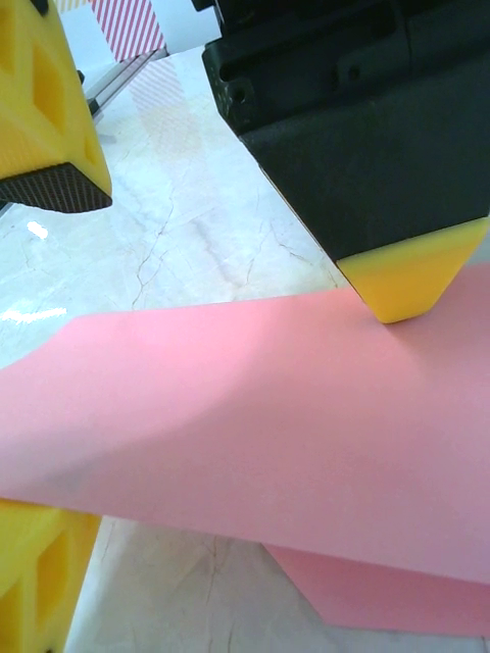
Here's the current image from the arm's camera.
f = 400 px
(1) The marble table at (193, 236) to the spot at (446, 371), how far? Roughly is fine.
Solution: The marble table at (193, 236) and the spot at (446, 371) sit about 13 cm from each other.
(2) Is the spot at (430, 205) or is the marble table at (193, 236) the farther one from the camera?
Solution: Checking the spot at (430, 205) against the marble table at (193, 236), the farther from the camera turns out to be the marble table at (193, 236).
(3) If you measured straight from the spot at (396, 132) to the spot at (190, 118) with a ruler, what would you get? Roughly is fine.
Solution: From the spot at (396, 132) to the spot at (190, 118) it is 28 cm.
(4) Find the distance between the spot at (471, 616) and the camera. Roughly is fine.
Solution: The spot at (471, 616) appears at a camera distance of 7 cm.
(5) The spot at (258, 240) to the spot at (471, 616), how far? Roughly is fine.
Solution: A straight line from the spot at (258, 240) to the spot at (471, 616) would be 14 cm long.
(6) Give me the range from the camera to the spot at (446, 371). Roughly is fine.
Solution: The range from the camera to the spot at (446, 371) is 11 cm.
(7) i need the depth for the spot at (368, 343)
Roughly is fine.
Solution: The camera is separated from the spot at (368, 343) by 12 cm.
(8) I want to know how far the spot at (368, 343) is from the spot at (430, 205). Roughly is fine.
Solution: The spot at (368, 343) and the spot at (430, 205) are 5 cm apart.
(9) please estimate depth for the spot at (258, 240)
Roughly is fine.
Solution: The spot at (258, 240) is at a depth of 18 cm.
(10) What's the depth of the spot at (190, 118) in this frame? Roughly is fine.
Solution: The estimated depth of the spot at (190, 118) from the camera is 32 cm.
